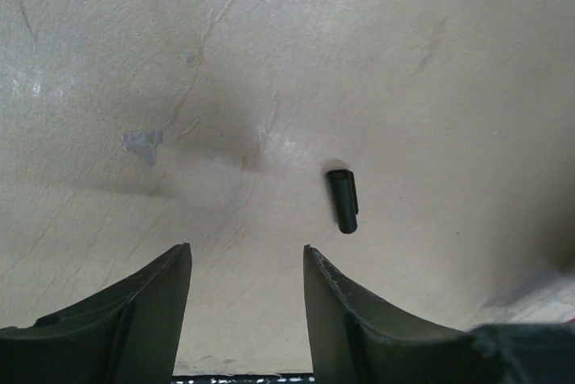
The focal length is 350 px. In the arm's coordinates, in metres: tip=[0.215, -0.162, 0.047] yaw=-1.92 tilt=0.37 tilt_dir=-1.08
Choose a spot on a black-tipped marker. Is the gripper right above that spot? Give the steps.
Black-tipped marker: at (339, 177)
Spot straight below the gripper: (229, 204)
Gap right in the picture ≈ 0.057 m
Gap up in the picture ≈ 0.012 m
Picture right, in the arm's axes = (cos(yaw), sin(yaw)) = (cos(-1.92), sin(-1.92)) = (-0.342, -0.940)
Picture up, in the arm's axes = (-sin(yaw), cos(yaw)) = (0.940, -0.342)
Move = gap right × picture right + gap up × picture up = 0.057 × (-0.342, -0.940) + 0.012 × (0.940, -0.342) = (-0.008, -0.058) m
Target = tip + move = (0.215, -0.162) + (-0.008, -0.058) = (0.207, -0.220) m
Length of the move = √((-0.008)² + (-0.058)²) = 0.059 m
Lined up (within 0.02 m)? 0.059 ≥ 0.02, so no
